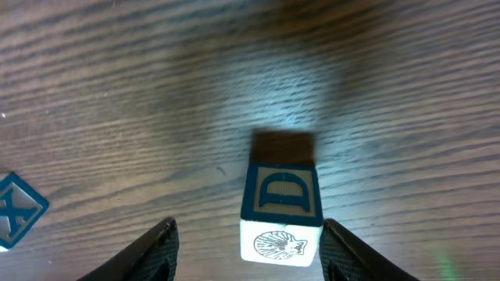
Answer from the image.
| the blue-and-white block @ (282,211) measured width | 0.029 m. |
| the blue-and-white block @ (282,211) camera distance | 0.092 m. |
